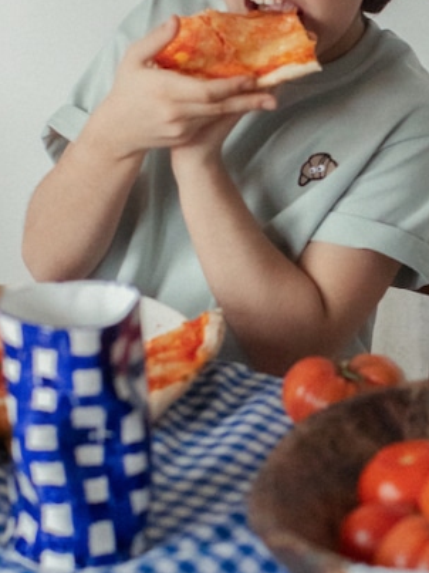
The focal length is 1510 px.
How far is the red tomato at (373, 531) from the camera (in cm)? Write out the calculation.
Opposite edges: (394, 505), (352, 561)
Physical size ≈ 4.7 cm
Apparent size = √((394 − 352)² + (561 − 505)²) = 70 px
Distance = focal length × physical size ÷ apparent size = 1510 × 4.7 ÷ 70 = 101.4 cm
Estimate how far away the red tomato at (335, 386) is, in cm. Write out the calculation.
Opposite edges: (282, 404), (396, 364)
Physical size ≈ 9.9 cm
Apparent size = √((396 − 282)² + (404 − 364)²) = 121 px
Distance = focal length × physical size ÷ apparent size = 1510 × 9.9 ÷ 121 = 123.5 cm
